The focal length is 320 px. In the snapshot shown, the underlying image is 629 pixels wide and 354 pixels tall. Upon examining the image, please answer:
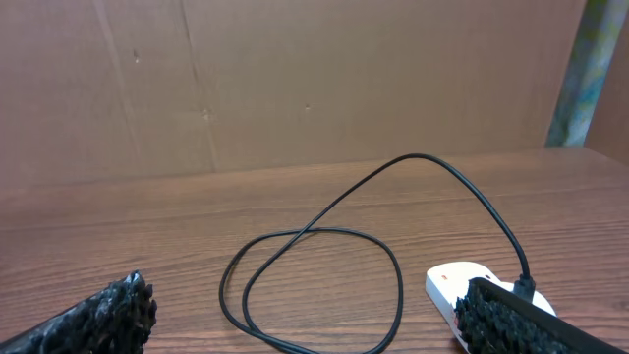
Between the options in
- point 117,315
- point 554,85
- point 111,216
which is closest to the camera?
point 117,315

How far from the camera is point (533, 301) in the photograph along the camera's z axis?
228 mm

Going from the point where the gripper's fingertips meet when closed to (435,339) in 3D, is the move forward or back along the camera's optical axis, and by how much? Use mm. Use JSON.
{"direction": "forward", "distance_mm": 181}

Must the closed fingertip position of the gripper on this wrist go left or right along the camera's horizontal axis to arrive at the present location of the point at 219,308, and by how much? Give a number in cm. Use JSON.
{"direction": "left", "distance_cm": 9.4}

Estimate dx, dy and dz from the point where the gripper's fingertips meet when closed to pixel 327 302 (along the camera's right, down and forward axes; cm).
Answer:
(1.7, 9.3, 22.6)

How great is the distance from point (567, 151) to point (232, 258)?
638mm

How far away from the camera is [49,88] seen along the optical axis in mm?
568

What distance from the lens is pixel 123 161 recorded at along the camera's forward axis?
2.064 ft

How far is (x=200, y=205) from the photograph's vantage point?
0.523 m

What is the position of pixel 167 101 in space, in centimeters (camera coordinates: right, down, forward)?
(-26.5, -13.6, 58.4)

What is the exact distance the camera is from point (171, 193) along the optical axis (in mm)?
569

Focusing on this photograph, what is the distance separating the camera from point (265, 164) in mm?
639

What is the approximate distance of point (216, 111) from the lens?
0.593 metres

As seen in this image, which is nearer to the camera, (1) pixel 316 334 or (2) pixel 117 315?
(2) pixel 117 315

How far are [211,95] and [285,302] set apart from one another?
40.7 cm

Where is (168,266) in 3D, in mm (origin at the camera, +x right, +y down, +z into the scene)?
(-175, 112, 388)

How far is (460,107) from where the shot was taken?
0.601 m

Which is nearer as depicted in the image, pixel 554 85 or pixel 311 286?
pixel 311 286

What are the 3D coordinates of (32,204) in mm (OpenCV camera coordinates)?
(-503, 51, 569)

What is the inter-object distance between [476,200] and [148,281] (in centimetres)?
45.4

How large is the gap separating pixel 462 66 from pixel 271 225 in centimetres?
43.8

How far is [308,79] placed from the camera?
0.573 m

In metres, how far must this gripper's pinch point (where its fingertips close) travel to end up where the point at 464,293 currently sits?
0.244

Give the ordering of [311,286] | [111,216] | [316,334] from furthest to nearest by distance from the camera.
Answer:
[111,216], [311,286], [316,334]

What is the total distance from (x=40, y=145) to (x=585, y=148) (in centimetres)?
105.2

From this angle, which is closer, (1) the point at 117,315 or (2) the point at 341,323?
(1) the point at 117,315

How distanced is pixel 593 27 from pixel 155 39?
0.755m
